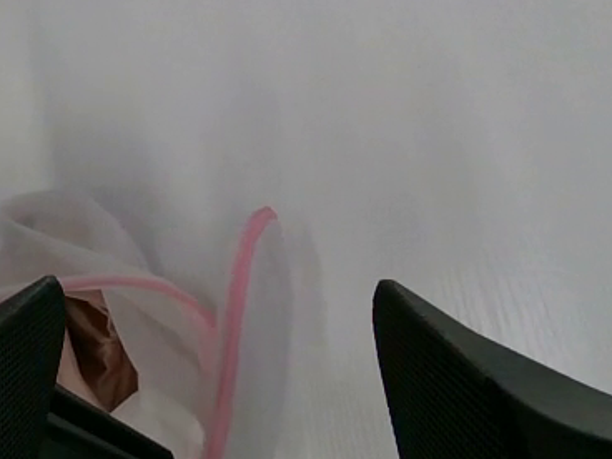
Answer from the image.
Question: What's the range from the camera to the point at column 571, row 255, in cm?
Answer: about 35.6 cm

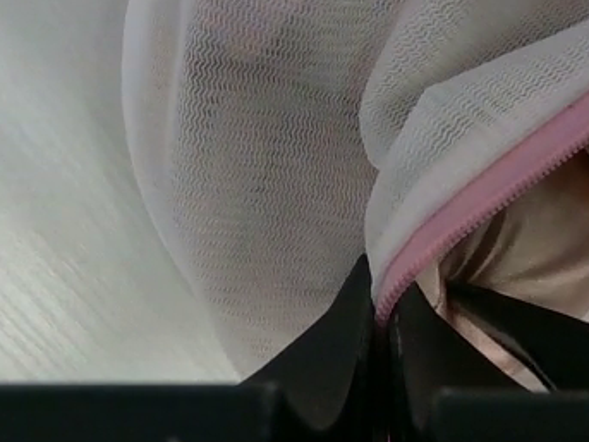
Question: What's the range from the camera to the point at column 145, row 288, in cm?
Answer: about 19.4 cm

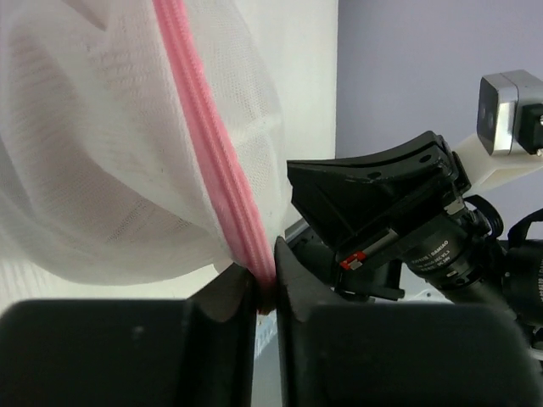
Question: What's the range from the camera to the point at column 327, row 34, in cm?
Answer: about 56.1 cm

